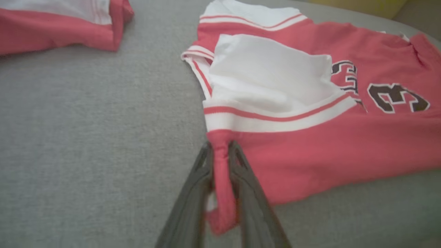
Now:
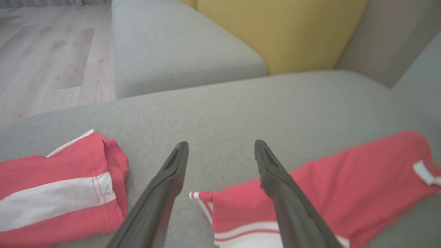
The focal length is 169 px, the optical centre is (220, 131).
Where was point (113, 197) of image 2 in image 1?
[109, 22]
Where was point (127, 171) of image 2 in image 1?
[129, 13]
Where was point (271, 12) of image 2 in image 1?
out of view
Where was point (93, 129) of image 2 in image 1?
out of view
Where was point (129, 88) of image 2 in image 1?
out of view
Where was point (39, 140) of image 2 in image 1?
out of view
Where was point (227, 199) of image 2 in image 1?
moved
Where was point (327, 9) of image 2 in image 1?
out of view
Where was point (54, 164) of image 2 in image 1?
out of view
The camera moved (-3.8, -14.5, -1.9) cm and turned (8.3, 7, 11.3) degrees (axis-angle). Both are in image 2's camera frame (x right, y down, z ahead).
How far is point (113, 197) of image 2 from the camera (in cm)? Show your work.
Match in image 1: (109, 22)
Lens distortion: too large to triangulate
Depth by eye ≈ 19.5 cm
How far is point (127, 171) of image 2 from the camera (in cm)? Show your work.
Match in image 1: (129, 13)
Lens distortion: small
Without the rotation = (129, 13) rotated by (-8.3, -7, -11.3) degrees = (90, 60)
Parallax in y = 60 − 171 = -111 px
Pixels from centre = 60 − 131 = -71 px
Depth = (focal length × move down − pixels from centre × move ahead) / parallax = (169 × (-14.5) − (-71) × (-1.9)) / (-111) = (-2450.5 − 134.9) / (-111) = -2585.4 / (-111) = 23.3 cm
